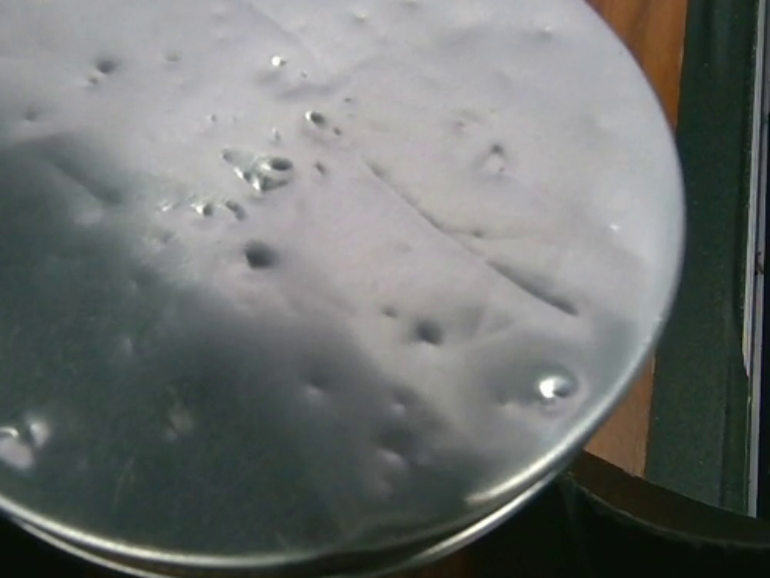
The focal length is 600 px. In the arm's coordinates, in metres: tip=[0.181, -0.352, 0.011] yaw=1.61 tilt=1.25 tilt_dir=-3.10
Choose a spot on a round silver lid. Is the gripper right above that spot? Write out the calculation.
Round silver lid: pixel (254, 245)
Where the gripper would land: (284, 400)
Error right in the picture ~ 0.003 m
Error up in the picture ~ -0.005 m (measured in the arm's xy plane; from this camera angle, the point appears above the landing spot)
Picture right, in the arm's axes = (cos(yaw), sin(yaw)) = (cos(1.61), sin(1.61)) = (-0.039, 0.999)
Picture up, in the arm's axes = (-sin(yaw), cos(yaw)) = (-0.999, -0.039)
Move = error right * picture right + error up * picture up = 0.003 * (-0.039, 0.999) + (-0.005) * (-0.999, -0.039) = (0.005, 0.003) m
New position = tip + move = (0.181, -0.352) + (0.005, 0.003) = (0.186, -0.349) m
Distance to move = sqrt(0.005**2 + 0.003**2) = 0.006 m
Lined up (within 0.02 m)? 0.006 < 0.02, so yes
